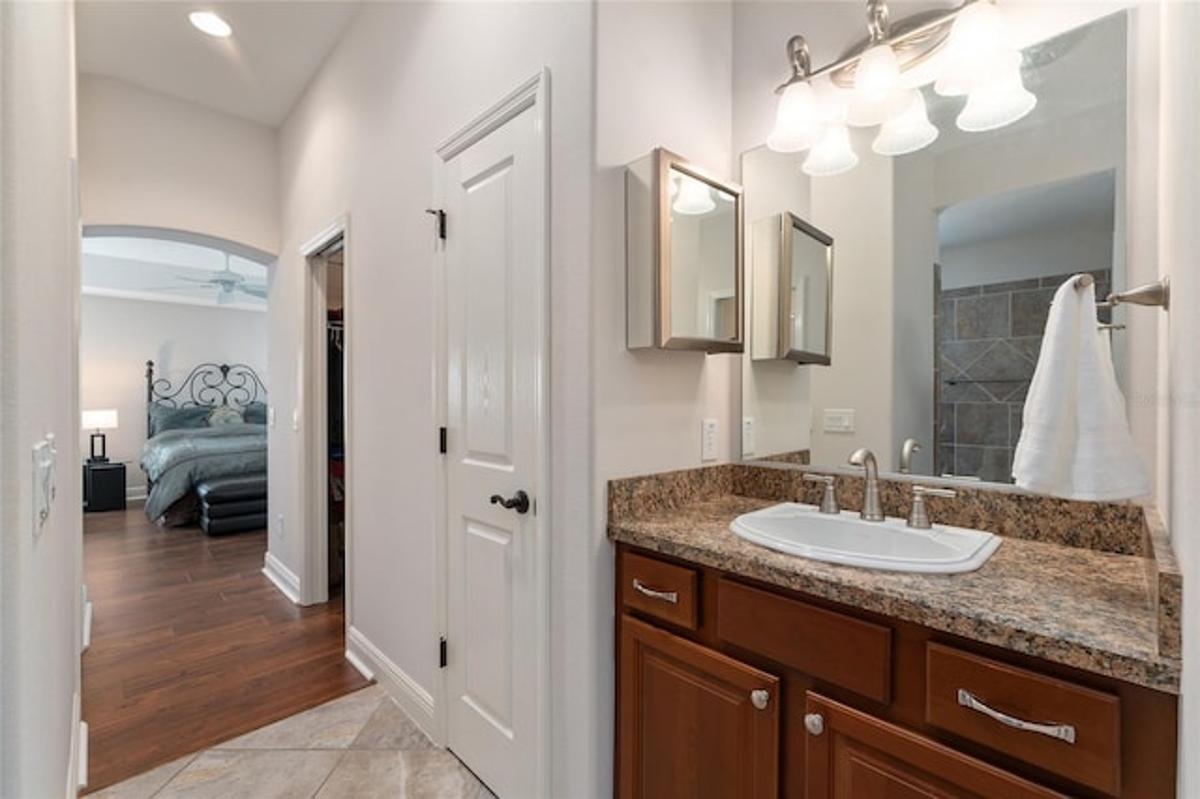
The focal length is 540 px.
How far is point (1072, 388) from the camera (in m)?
0.945
